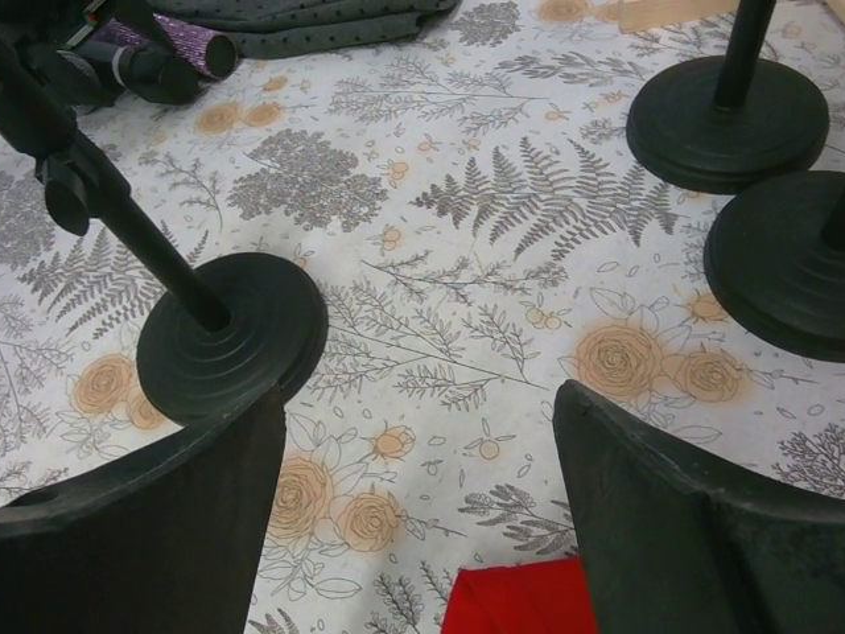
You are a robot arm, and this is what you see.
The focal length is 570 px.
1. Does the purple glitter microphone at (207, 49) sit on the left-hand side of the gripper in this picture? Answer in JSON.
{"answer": true}
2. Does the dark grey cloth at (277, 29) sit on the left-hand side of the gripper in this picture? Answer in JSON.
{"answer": true}
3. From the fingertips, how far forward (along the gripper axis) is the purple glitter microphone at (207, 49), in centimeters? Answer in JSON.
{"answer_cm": 38.7}
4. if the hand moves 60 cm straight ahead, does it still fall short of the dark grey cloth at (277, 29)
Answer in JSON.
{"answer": false}
